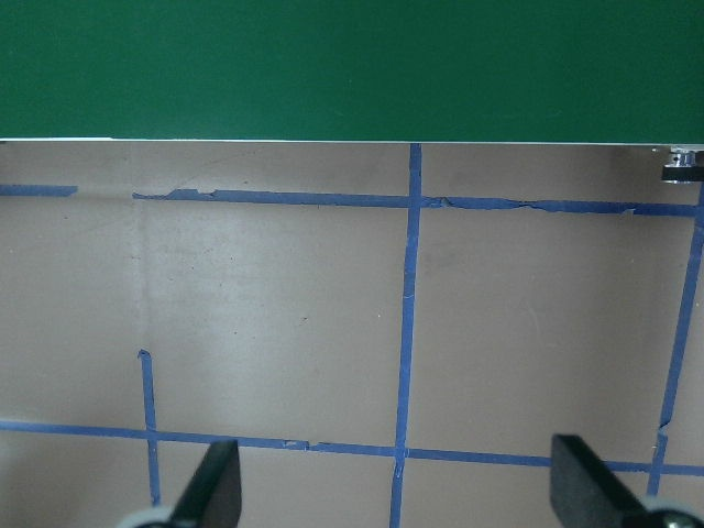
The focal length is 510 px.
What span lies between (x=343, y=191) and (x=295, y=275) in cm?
8.7

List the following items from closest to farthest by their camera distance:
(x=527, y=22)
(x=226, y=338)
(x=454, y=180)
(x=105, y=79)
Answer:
1. (x=527, y=22)
2. (x=105, y=79)
3. (x=454, y=180)
4. (x=226, y=338)

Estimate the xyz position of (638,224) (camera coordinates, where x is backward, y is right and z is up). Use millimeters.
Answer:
(-431, 239, 33)

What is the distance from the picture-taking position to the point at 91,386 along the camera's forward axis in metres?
0.502

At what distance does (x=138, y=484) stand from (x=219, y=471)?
473 millimetres

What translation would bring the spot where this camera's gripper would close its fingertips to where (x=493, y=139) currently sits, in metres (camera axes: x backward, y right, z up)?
(-0.192, 0.084, 0.144)

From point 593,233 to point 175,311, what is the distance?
0.380m

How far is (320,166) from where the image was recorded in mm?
441

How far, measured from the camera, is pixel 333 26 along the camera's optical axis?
13.68 inches

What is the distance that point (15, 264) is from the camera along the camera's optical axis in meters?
0.481

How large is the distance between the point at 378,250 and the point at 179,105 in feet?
0.650

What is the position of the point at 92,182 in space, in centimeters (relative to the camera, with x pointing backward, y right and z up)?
(-45.8, -23.4, 7.4)

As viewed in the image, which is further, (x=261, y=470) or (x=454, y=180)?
(x=261, y=470)

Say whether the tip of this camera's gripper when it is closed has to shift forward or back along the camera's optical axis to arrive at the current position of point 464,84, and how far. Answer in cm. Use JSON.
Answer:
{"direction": "forward", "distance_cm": 18.8}

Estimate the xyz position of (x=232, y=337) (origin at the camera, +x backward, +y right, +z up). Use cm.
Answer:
(-48.0, -11.4, -6.9)

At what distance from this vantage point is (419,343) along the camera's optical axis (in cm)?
46.7

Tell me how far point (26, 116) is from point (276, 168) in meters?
0.188

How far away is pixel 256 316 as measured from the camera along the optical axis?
474mm

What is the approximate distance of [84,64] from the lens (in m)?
0.363

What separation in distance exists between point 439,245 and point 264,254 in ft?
0.512

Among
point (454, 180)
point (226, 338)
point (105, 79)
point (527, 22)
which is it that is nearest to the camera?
point (527, 22)

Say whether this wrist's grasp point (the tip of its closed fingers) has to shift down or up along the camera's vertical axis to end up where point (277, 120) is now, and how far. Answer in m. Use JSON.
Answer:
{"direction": "up", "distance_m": 0.159}

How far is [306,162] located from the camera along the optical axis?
0.441 m

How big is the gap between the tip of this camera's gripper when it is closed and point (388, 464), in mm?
363

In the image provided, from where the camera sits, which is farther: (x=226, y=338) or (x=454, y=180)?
(x=226, y=338)

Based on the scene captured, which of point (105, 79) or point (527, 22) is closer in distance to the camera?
point (527, 22)

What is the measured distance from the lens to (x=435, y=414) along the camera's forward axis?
48.1 centimetres
